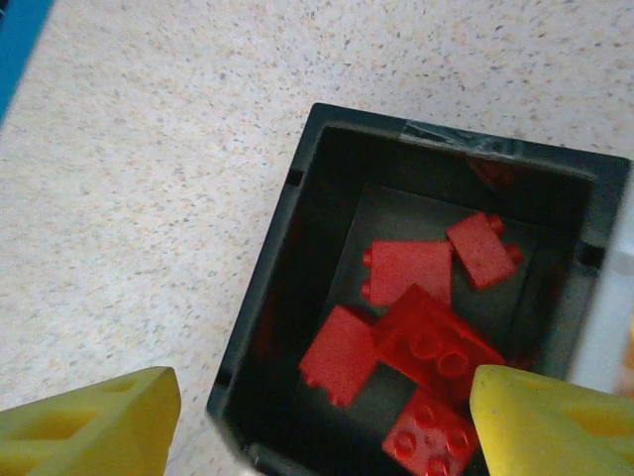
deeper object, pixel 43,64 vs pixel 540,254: pixel 43,64
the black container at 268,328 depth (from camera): 17.4 cm
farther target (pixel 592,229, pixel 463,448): pixel 463,448
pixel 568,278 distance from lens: 12.7 cm
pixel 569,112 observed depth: 20.5 cm
